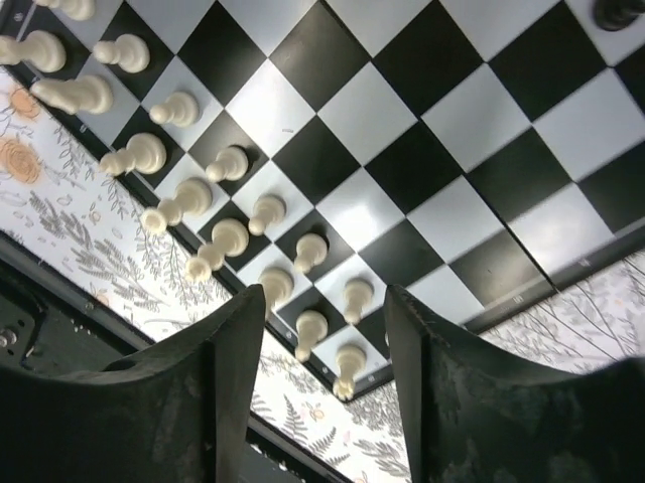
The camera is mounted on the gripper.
measured depth of pixel (591,126) (centimetres): 15.5
nearest to cam (pixel (527,102)|pixel (173,272)): pixel (527,102)
pixel (339,146) camera depth (centimetres): 18.0
